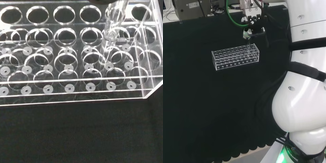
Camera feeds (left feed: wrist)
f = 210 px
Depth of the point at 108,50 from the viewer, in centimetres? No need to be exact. Close to 21 cm.
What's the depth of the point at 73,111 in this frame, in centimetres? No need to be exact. Estimated at 23 cm.
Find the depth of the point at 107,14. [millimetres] That's 192 mm.
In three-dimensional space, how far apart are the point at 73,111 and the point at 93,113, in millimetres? Around 22 mm, point to point.
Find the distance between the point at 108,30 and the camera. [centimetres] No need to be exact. Roughly 20 cm.
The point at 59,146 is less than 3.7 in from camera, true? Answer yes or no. No
